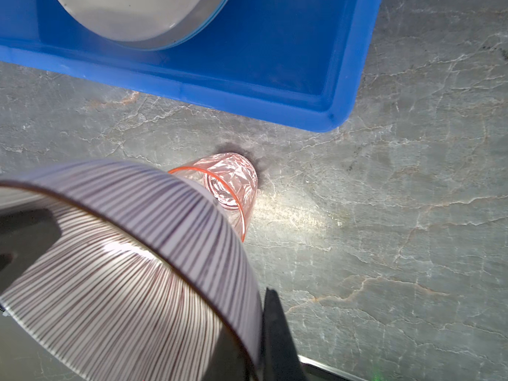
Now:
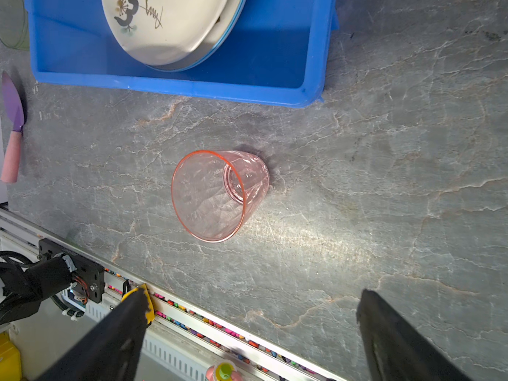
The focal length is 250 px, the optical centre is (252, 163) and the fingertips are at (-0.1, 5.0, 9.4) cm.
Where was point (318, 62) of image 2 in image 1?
[353, 84]
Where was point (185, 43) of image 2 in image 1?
[161, 15]
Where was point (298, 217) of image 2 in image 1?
[287, 223]
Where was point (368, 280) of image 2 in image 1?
[352, 282]
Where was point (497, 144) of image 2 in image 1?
[491, 165]
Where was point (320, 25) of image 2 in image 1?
[360, 38]
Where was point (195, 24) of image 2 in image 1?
out of view
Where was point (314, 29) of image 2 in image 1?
[352, 41]
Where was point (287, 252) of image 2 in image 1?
[272, 256]
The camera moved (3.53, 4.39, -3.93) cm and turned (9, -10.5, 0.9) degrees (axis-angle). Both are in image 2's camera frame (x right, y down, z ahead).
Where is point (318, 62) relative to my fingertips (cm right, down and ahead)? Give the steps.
Same point in image 1: (353, 84)
Lens distortion: small
Corrected for the turn = (353, 84) rotated by (-9, 10.5, -0.9) degrees = (405, 118)
Disparity in x = 405 - 318 = 87 px
Pixels from centre = 405 - 252 = 153 px
Depth = (focal length * move right - pixels from centre * move ahead) / disparity = (250 * 3.53 - 153 * (-3.93)) / 87 = (882.5 - (-601.29)) / 87 = 1483.79 / 87 = 17.1 cm
Right of the camera: about 4.5 cm
Down from the camera: about -6.4 cm
From the fingertips = (right, down, depth) - fingertips = (4.5, -6.4, 17.1) - (-0.1, 5.0, 9.4) = (4.6, -11.4, 7.7) cm
Between the fingers? no
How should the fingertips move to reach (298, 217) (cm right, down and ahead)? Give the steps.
Same point in image 1: (287, 223)
Lens distortion: small
Corrected for the turn = (287, 223) rotated by (-9, 10.5, -0.9) degrees = (340, 270)
Disparity in y = 270 - 217 = 53 px
Pixels from centre = 270 - 163 = 107 px
Depth = (focal length * move down - pixels from centre * move ahead) / disparity = (250 * 4.39 - 107 * (-3.93)) / 53 = (1097.5 - (-420.51)) / 53 = 1518.01 / 53 = 28.6 cm
Right of the camera: about 5.4 cm
Down from the camera: about 5.9 cm
From the fingertips = (right, down, depth) - fingertips = (5.4, 5.9, 28.6) - (-0.1, 5.0, 9.4) = (5.5, 0.9, 19.2) cm
Between the fingers? no
